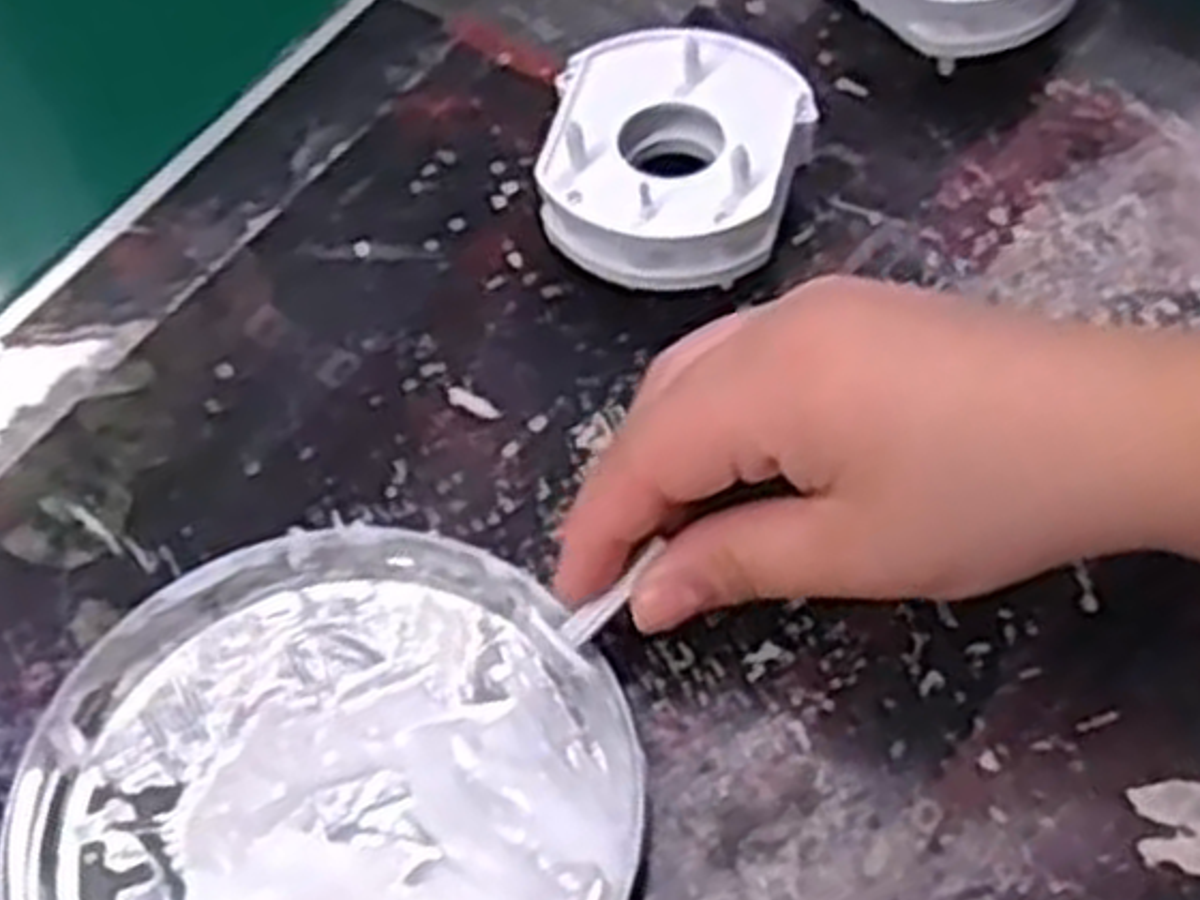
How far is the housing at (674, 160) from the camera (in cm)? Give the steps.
Edges: (536, 157), (808, 157)
Physical span ≈ 6.8 cm
Apparent span = 808 − 536 = 272 px
Focal length ≈ 1590 px
Distance from the camera = focal length × physical span / apparent span = 1590 × 6.8 / 272 = 39.8 cm
